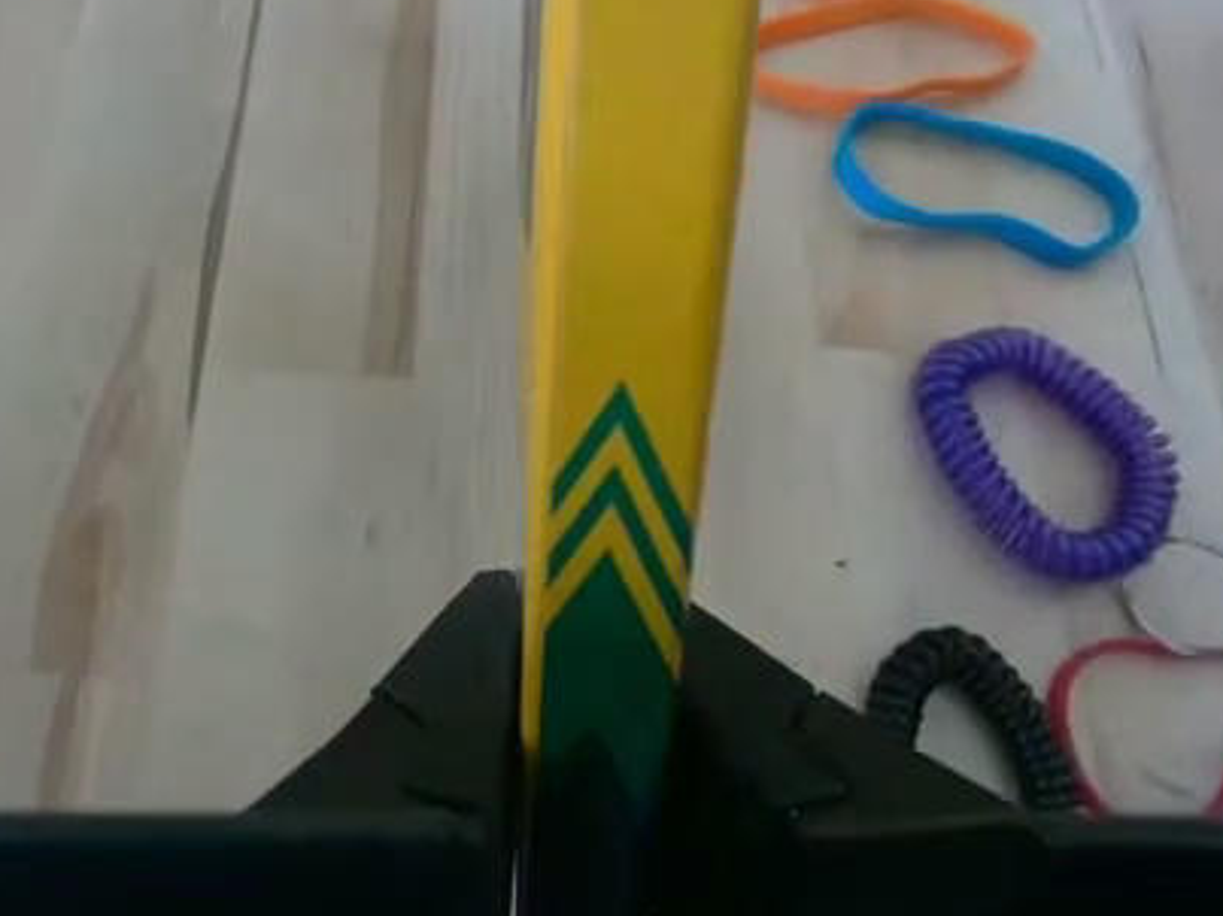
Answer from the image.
Question: Is the ribbed purple coil at [1069, 556] small enough across to fit a 2.8 centimeters opening? Write 1 for yes and 0 for no.
Answer: 0

Question: Give me the range from the camera to the ribbed purple coil at [1069, 556].
Answer: The z-distance from the camera to the ribbed purple coil at [1069, 556] is 19.0 centimeters.

